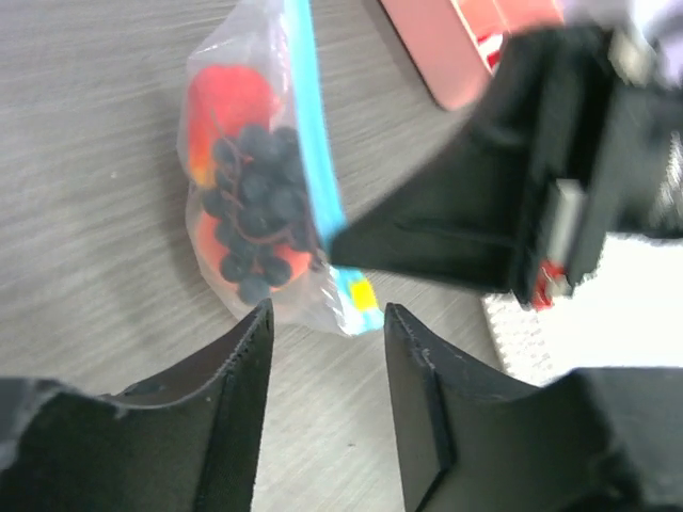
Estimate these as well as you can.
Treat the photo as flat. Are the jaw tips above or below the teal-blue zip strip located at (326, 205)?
below

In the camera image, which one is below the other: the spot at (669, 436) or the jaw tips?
the spot at (669, 436)

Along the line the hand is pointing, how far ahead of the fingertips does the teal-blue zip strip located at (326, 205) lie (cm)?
5.6

